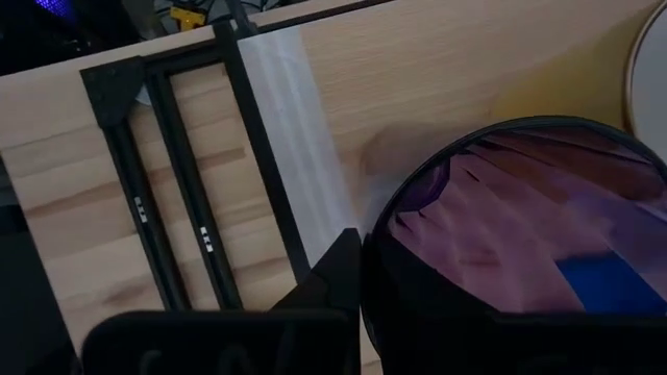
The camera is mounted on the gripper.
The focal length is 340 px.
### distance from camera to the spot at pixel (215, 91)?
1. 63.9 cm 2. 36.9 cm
2

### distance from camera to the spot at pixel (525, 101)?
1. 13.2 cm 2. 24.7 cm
2

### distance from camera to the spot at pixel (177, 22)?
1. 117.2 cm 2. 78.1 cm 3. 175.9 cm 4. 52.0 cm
1

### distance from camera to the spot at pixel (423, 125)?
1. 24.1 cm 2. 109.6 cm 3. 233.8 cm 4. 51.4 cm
1

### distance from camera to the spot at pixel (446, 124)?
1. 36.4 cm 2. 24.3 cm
2

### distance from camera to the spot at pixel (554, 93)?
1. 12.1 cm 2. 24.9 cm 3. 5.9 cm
2

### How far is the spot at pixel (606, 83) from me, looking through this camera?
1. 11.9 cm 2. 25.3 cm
2

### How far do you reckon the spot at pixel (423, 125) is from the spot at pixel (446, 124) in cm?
1.7 cm

